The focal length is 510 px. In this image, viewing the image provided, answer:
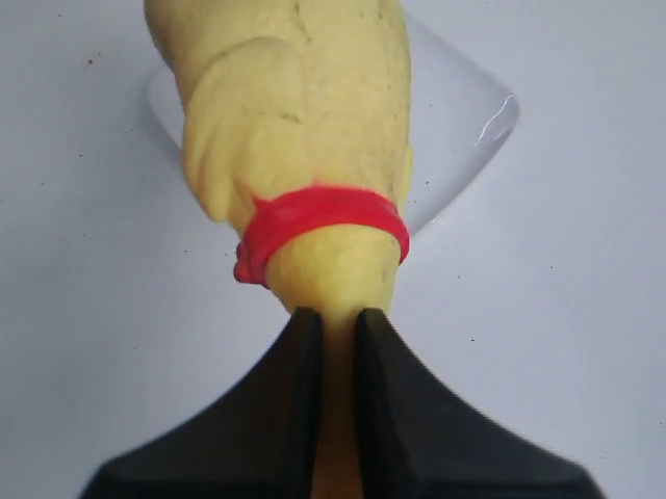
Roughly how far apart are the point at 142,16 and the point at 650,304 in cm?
46.7

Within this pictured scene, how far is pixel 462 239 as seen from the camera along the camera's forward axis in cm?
38.7

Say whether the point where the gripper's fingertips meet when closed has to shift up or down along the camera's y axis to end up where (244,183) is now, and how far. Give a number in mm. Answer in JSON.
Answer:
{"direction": "up", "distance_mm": 45}

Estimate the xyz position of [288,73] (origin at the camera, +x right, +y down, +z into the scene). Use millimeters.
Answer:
(-11, -41, 137)

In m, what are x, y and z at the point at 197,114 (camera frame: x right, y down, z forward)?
(-0.037, -0.031, 0.141)

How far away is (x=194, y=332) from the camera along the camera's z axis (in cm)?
34.7

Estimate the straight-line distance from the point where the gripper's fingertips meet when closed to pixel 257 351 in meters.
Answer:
0.237

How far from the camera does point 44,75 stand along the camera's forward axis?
1.361 feet

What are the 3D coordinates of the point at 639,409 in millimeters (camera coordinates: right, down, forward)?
(210, 123, 352)

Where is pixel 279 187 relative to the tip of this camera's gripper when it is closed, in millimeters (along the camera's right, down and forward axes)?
(-15, -44, 10)

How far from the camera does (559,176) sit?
0.414 m

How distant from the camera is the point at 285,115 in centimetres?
13.4

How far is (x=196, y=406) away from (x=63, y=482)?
0.085 m

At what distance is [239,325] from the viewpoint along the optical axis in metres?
0.351

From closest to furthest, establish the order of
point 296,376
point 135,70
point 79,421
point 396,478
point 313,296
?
1. point 396,478
2. point 296,376
3. point 313,296
4. point 79,421
5. point 135,70

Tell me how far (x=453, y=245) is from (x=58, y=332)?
0.280m

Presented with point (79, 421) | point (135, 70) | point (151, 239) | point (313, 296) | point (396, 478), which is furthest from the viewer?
point (135, 70)

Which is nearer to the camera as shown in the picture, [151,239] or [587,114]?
[151,239]

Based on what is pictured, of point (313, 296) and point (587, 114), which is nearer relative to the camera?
point (313, 296)

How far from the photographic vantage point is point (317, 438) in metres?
0.110

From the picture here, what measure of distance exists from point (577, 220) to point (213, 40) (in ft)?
1.122

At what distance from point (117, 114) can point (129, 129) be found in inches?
0.67

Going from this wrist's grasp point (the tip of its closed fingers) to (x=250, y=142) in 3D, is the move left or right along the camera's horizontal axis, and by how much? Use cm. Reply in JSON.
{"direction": "left", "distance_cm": 2.3}

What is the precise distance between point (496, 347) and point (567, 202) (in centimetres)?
13.4

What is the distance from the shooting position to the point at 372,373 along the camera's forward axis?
3.57 inches

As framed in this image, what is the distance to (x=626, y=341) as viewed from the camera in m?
0.369

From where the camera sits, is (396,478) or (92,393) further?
(92,393)
